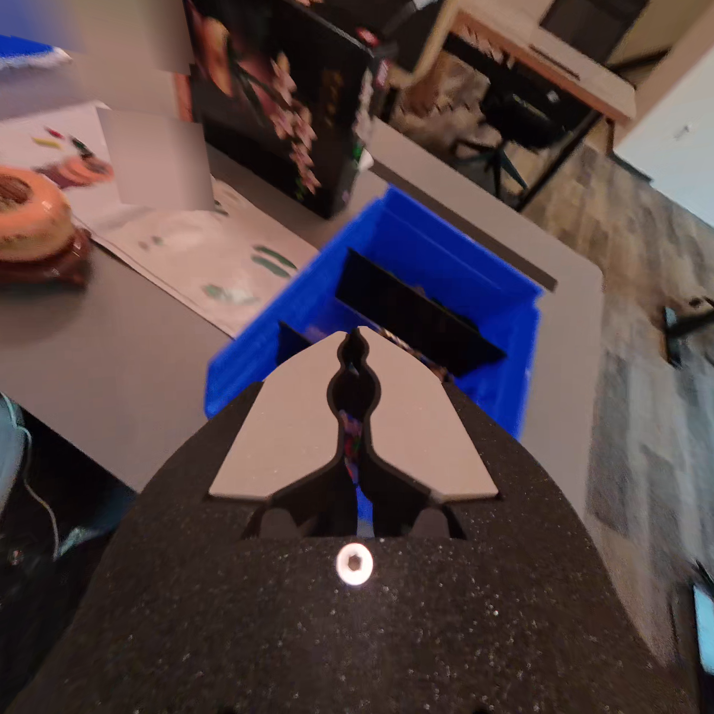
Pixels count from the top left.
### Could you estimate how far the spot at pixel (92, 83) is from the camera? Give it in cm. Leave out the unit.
42.7

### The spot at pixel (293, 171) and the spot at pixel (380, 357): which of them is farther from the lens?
spot at pixel (293, 171)

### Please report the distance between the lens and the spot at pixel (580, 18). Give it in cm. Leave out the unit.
167.3

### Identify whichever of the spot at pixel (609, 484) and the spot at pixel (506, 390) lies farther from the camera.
spot at pixel (609, 484)

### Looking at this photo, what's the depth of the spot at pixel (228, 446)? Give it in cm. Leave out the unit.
7.3

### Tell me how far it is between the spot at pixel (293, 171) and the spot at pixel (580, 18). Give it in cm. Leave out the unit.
246.7

